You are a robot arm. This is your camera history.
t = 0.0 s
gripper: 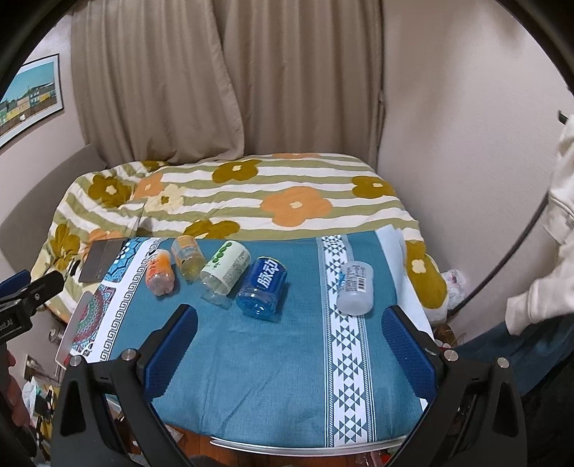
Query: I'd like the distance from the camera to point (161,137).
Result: Around 1280 mm.
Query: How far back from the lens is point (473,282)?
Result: It's roughly 593 mm from the lens.
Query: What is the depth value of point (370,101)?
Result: Estimated at 1161 mm.
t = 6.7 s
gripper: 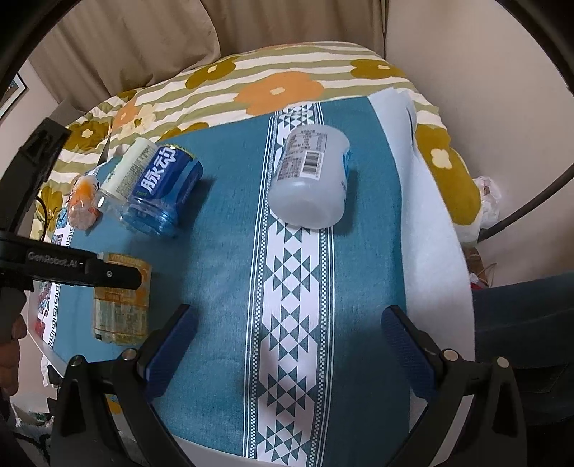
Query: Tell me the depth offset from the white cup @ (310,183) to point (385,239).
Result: By about 33 mm.
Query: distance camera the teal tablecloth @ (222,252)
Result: Estimated at 200 mm.
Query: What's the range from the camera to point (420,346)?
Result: I'd say 70 mm.
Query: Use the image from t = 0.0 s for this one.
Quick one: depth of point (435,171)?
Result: Close to 780 mm.
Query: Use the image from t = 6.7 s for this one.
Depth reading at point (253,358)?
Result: About 160 mm from the camera.
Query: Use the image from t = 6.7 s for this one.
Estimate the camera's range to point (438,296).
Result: Somewhere near 108 mm.
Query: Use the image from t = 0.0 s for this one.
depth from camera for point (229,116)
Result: Its depth is about 1102 mm.
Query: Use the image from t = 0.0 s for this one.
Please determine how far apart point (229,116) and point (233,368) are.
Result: It's about 1269 mm.
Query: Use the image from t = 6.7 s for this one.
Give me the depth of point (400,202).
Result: Point (400,202) sits about 186 mm away.
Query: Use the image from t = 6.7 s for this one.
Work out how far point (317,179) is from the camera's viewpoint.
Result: Roughly 144 mm from the viewpoint.
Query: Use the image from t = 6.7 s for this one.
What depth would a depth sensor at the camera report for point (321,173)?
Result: The camera is 145 mm from point (321,173).
